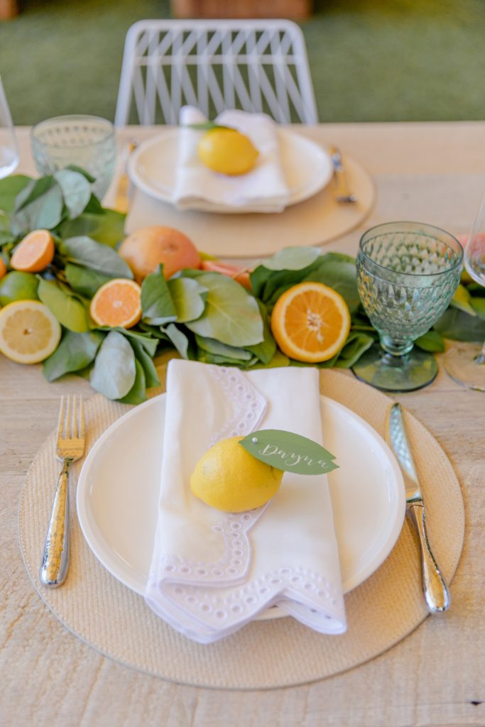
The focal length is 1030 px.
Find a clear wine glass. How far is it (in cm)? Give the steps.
Location: (404, 299)
Endpoints: (391, 390), (415, 223)
Span in pixels = √((415 - 391)² + (390 - 223)²) = 169 px
True span ≈ 16.2 cm
Depth = focal length × true span / span in pixels = 1030 × 16.2 / 169 = 98.7 cm
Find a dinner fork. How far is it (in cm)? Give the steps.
Location: (61, 496)
Endpoints: (51, 586), (74, 396)
Span in pixels = √((74 - 51)² + (586 - 396)²) = 191 px
True span ≈ 15.6 cm
Depth = focal length × true span / span in pixels = 1030 × 15.6 / 191 = 84.1 cm
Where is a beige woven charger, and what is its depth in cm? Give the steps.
Location: (259, 639)
Endpoints: (44, 599), (459, 555)
Span in pixels = √((459 - 44)² + (599 - 555)²) = 417 px
True span ≈ 31.3 cm
Depth = focal length × true span / span in pixels = 1030 × 31.3 / 417 = 77.3 cm
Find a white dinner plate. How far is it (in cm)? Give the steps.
Location: (138, 490)
Endpoints: (77, 493), (402, 493)
Span in pixels = 402 - 77 = 325 px
True span ≈ 26.6 cm
Depth = focal length × true span / span in pixels = 1030 × 26.6 / 325 = 84.3 cm
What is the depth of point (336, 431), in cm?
90.4
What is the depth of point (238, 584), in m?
0.756
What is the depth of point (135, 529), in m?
0.816
